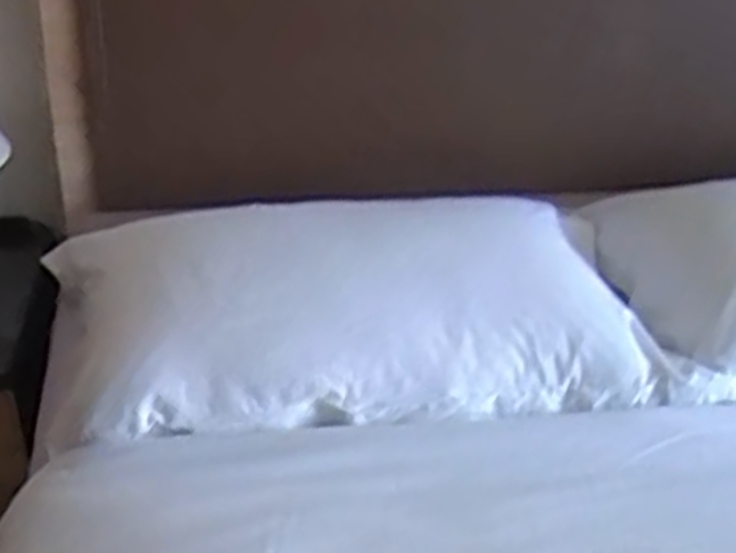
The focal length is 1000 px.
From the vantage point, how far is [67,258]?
1414 millimetres

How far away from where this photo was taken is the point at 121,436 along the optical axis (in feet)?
3.65

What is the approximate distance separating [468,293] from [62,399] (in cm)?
50.9

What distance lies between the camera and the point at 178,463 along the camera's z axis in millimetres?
1098

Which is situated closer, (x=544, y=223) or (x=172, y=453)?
(x=172, y=453)

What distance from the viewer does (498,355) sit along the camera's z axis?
118.2cm

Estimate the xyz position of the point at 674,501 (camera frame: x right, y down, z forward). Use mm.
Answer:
(324, 238, 1062)

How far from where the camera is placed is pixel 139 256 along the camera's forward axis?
4.234 ft

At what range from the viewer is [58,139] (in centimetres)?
151.0

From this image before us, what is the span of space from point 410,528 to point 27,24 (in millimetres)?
958

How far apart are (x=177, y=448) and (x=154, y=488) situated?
56mm

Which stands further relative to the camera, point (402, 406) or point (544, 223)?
point (544, 223)

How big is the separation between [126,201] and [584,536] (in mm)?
888

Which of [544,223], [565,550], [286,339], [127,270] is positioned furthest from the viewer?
[544,223]

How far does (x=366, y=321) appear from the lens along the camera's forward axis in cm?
119.3

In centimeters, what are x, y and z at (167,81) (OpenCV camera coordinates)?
(-29.1, -28.3, 145.7)

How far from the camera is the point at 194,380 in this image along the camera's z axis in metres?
1.15

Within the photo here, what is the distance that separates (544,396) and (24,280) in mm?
940

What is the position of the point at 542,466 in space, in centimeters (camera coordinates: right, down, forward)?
(19.2, 20.9, 110.1)

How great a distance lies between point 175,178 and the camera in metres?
1.54

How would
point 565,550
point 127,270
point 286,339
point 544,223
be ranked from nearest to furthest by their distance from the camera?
point 565,550 < point 286,339 < point 127,270 < point 544,223

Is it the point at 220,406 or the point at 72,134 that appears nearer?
the point at 220,406

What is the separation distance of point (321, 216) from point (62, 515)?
54.3 centimetres
